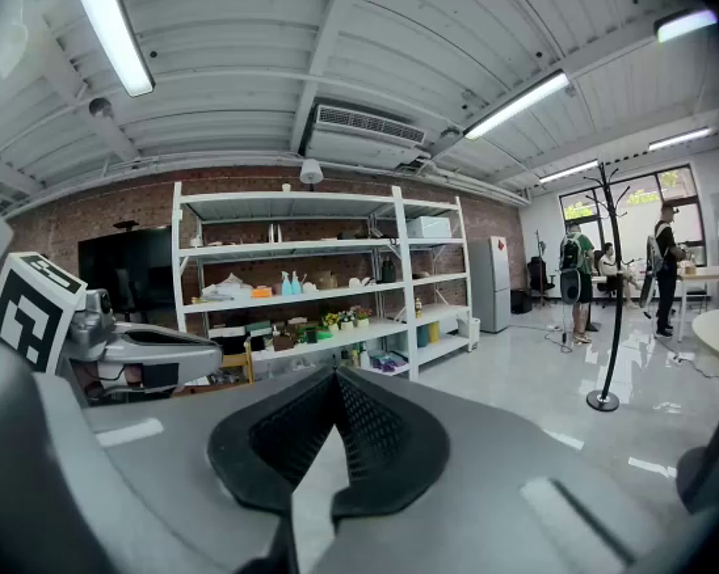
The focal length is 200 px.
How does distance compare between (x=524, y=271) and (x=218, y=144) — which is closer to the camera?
(x=218, y=144)

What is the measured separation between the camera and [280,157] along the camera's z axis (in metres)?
1.802

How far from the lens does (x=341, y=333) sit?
176.3cm

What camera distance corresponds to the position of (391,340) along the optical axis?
2444 millimetres

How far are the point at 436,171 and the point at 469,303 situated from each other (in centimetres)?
183.6

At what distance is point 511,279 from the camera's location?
416.4 cm

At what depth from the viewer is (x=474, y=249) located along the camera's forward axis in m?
2.954

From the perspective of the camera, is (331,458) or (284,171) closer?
(331,458)

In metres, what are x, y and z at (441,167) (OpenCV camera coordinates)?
(1.456, -2.056, 3.010)

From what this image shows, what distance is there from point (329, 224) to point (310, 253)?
0.425 metres

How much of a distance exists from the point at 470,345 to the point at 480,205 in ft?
9.758

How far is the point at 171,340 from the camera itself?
0.419ft

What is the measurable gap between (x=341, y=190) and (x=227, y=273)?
5.346 feet

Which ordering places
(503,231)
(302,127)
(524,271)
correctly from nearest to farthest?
(302,127) < (503,231) < (524,271)

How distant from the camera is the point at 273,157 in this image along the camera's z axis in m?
1.769

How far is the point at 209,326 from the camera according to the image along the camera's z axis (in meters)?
1.639

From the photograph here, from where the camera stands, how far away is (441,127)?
1.987m

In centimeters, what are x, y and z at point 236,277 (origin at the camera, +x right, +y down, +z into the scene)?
(-123.7, -9.3, 178.3)

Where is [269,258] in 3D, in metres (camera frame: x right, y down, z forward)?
(-0.933, -0.292, 1.919)

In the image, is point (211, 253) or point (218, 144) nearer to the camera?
point (211, 253)

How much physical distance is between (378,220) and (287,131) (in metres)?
1.523

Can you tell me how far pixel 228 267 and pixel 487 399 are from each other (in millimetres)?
2642

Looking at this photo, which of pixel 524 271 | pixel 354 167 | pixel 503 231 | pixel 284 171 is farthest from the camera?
pixel 524 271
